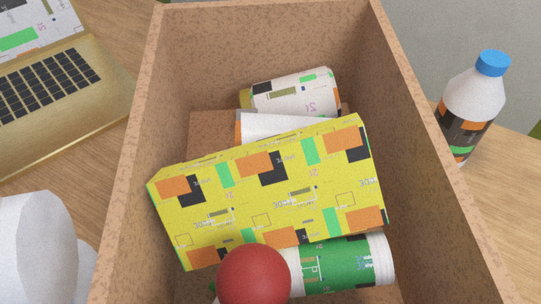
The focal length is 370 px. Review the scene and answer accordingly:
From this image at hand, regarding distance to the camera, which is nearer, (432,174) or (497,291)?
(497,291)

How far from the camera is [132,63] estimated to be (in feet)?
2.08

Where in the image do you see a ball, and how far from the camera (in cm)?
(253, 276), 25.1 cm

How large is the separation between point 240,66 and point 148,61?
0.15 metres

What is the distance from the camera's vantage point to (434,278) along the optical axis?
30.9cm

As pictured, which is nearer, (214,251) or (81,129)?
(214,251)

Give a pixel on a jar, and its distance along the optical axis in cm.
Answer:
(295, 95), 45.9 cm

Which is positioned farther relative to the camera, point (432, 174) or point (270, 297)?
point (432, 174)

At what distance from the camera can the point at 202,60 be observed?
48.3 cm

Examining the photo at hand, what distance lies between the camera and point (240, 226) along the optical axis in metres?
0.31

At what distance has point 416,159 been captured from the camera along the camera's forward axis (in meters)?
0.33

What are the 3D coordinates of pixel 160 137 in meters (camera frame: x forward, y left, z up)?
(0.375, 0.111, 0.014)

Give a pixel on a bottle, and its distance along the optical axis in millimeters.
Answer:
(339, 264), 294 millimeters

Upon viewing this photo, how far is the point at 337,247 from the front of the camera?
30.2cm

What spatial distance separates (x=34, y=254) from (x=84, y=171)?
235mm

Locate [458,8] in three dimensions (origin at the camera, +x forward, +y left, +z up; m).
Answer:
(0.751, -0.381, 0.290)

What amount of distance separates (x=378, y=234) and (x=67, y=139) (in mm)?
432

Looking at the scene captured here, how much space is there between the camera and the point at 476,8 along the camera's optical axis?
0.73 meters

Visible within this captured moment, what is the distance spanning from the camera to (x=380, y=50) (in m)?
0.40

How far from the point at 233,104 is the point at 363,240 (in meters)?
0.31
